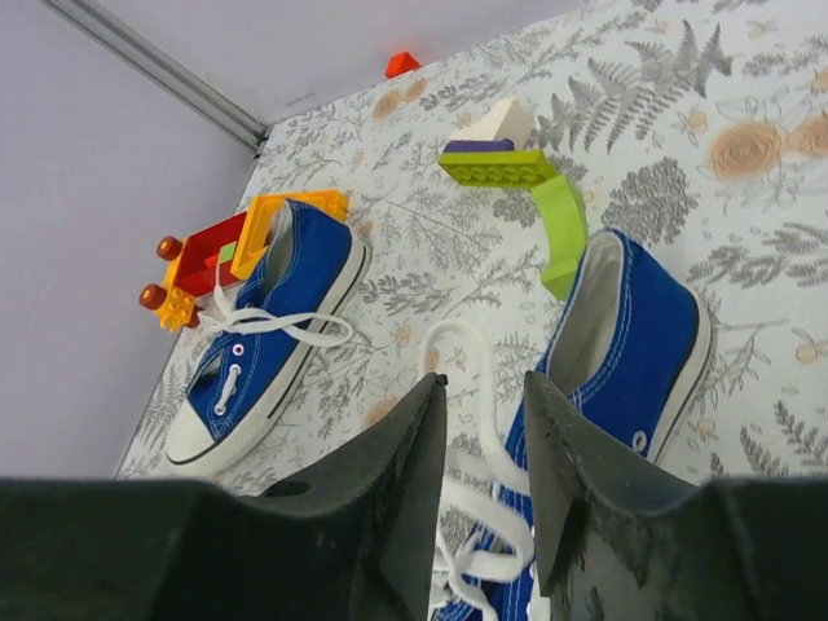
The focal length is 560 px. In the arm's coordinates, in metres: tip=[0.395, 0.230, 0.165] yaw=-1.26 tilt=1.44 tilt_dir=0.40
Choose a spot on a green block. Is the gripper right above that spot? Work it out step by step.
Green block: pixel (498, 168)
Spot straight below the gripper: (678, 499)
Gap right in the image ≈ -0.079 m
Gap up in the image ≈ 0.237 m
Image right, in the arm's axes = (cos(yaw), sin(yaw)) = (cos(-1.26), sin(-1.26)) = (0.306, -0.952)
Image up, in the arm's axes = (-sin(yaw), cos(yaw)) = (0.952, 0.306)
Move = gap right * image right + gap up * image up = -0.079 * (0.306, -0.952) + 0.237 * (0.952, 0.306) = (0.201, 0.148) m
New position = tip + move = (0.395, 0.230) + (0.201, 0.148) = (0.596, 0.378) m
Length of the move = sqrt(0.201^2 + 0.148^2) = 0.250 m
Lined up (within 0.02 m)? 0.250 >= 0.02, so no
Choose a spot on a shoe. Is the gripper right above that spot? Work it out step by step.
Shoe: pixel (311, 268)
Spot straight below the gripper: (678, 499)
Gap right in the image ≈ -0.251 m
Gap up in the image ≈ 0.209 m
Image right, in the arm's axes = (cos(yaw), sin(yaw)) = (cos(-1.26), sin(-1.26)) = (0.306, -0.952)
Image up, in the arm's axes = (-sin(yaw), cos(yaw)) = (0.952, 0.306)
Move = gap right * image right + gap up * image up = -0.251 * (0.306, -0.952) + 0.209 * (0.952, 0.306) = (0.122, 0.303) m
New position = tip + move = (0.395, 0.230) + (0.122, 0.303) = (0.517, 0.533) m
Length of the move = sqrt(0.122^2 + 0.303^2) = 0.327 m
Lined up (within 0.02 m)? 0.327 >= 0.02, so no
